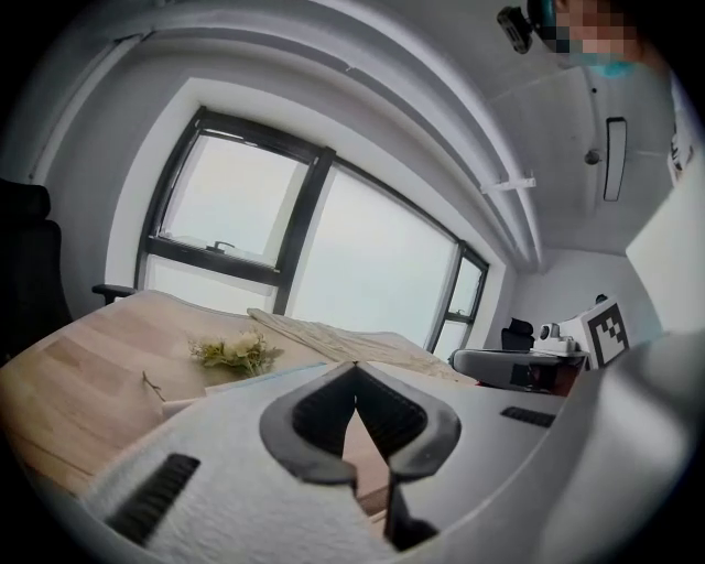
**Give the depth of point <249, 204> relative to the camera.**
874mm

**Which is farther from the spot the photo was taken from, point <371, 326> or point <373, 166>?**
point <371, 326>

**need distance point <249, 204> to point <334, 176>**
604mm

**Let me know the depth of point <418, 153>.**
928mm

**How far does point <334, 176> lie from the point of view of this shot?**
1073mm

